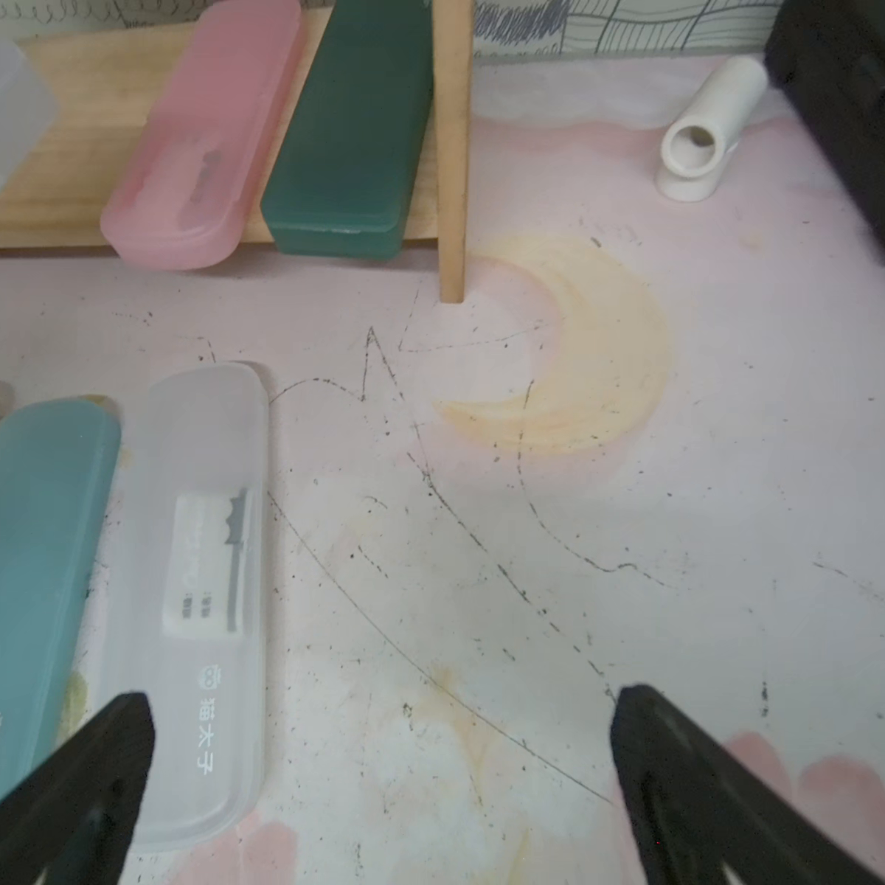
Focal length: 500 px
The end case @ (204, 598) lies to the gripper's left.
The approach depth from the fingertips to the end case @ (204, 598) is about 0.119 m.
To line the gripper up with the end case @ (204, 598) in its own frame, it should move 0.085 m to the left and 0.087 m down.
